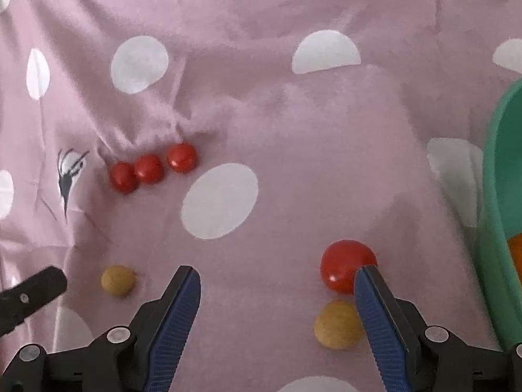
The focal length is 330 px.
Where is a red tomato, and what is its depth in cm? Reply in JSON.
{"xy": [341, 260], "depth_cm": 16.8}
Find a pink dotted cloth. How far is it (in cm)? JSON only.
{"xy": [318, 5], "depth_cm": 26.9}
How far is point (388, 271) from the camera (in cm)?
17.6
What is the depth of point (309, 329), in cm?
17.5
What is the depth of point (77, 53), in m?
0.289
